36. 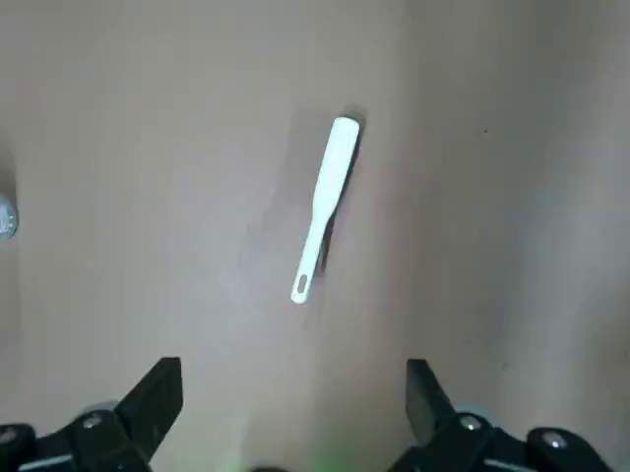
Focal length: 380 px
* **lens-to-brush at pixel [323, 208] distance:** 57 centimetres
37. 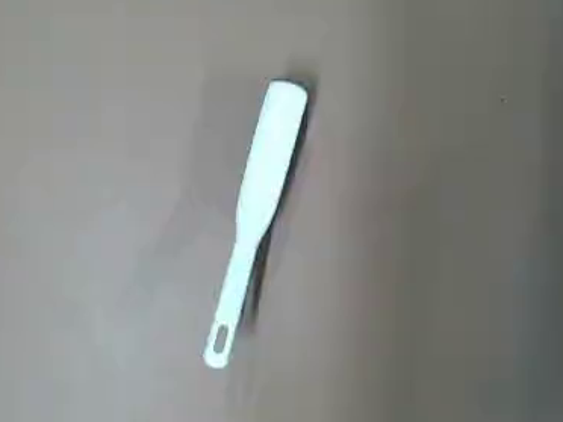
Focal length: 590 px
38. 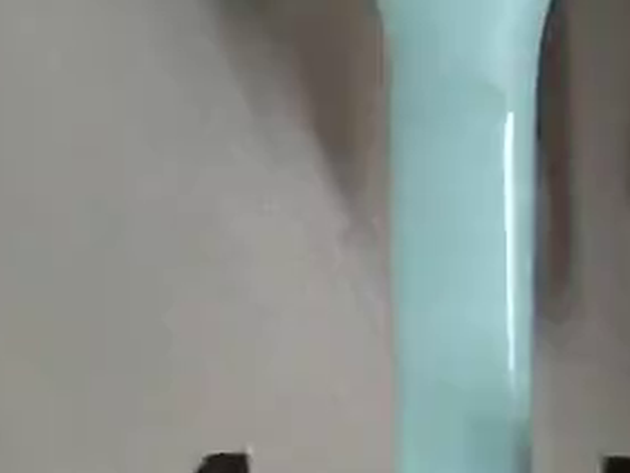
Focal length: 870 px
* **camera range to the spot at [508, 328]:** 14 centimetres
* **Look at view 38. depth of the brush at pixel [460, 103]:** 14 centimetres
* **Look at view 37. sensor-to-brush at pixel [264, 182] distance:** 57 centimetres
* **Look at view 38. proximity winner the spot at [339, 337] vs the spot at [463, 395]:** The spot at [463, 395]
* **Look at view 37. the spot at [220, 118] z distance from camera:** 61 centimetres
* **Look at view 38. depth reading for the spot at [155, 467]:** 25 centimetres
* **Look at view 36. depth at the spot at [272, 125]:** 59 centimetres
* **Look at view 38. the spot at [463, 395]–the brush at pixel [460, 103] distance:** 5 centimetres
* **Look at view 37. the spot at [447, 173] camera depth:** 62 centimetres
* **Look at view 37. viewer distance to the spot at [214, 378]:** 62 centimetres
